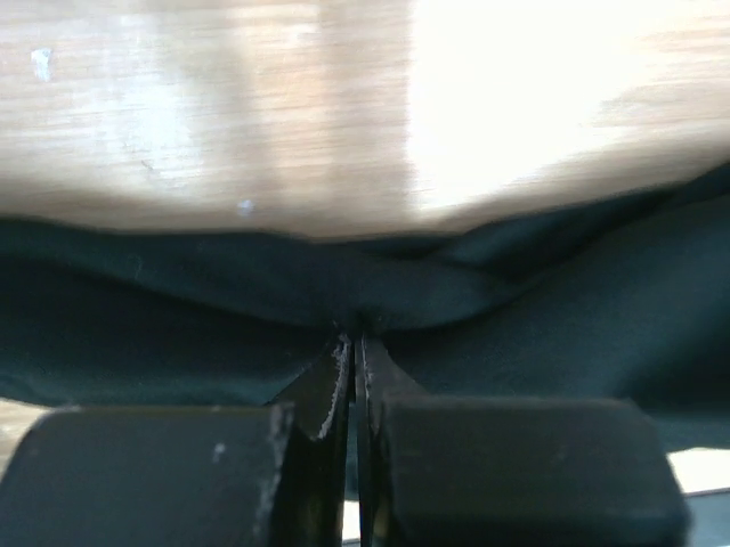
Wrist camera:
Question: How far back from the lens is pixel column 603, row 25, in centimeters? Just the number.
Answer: 11.9

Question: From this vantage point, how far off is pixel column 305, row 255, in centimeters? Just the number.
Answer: 14.7

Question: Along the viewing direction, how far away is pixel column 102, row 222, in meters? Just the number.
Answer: 0.139

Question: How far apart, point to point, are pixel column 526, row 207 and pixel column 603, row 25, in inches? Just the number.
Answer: 2.2

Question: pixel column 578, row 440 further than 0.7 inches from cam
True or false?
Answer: true

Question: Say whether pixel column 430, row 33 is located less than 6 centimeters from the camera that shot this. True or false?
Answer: false

